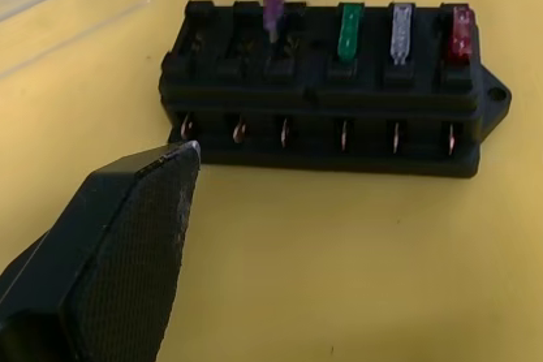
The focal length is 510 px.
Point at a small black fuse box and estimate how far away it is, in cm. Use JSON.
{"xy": [373, 89], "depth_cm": 13.7}
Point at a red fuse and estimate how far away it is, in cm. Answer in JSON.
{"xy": [460, 47], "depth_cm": 13.5}
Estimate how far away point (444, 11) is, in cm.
14.5
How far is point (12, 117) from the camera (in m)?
0.173
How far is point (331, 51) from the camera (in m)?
0.145
